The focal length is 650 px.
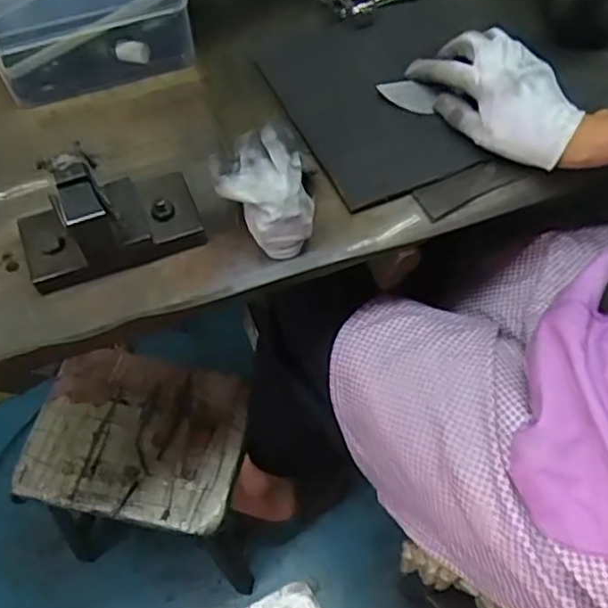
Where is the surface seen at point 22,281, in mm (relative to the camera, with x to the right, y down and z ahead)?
(-215, -17, 498)

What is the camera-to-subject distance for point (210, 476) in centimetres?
82.4

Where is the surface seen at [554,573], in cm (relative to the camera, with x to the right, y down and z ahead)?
(16.5, 17.9, 42.3)

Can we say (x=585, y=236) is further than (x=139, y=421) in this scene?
No

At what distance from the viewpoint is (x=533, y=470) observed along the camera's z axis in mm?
435

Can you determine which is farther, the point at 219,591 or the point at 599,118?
the point at 219,591

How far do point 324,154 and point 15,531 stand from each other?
39.12 inches

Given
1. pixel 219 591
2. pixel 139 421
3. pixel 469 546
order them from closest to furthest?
pixel 469 546, pixel 139 421, pixel 219 591

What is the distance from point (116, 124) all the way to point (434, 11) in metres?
0.35

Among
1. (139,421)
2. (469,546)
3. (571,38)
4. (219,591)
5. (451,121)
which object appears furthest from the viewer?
(219,591)

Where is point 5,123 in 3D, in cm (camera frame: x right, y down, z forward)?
(-26.9, -16.2, 59.4)

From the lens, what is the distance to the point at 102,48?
59.2 cm

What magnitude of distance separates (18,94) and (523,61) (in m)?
0.44

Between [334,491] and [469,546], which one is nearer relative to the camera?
[469,546]

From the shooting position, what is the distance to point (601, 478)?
0.41 metres

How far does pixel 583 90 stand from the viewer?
64.3 cm

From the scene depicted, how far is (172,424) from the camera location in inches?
34.48

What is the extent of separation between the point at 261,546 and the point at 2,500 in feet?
1.72

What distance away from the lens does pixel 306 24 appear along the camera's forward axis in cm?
66.3

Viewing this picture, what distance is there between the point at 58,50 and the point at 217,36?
0.15 metres

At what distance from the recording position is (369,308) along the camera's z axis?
615 millimetres

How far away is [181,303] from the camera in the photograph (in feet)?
1.61

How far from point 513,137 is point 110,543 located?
3.362 feet
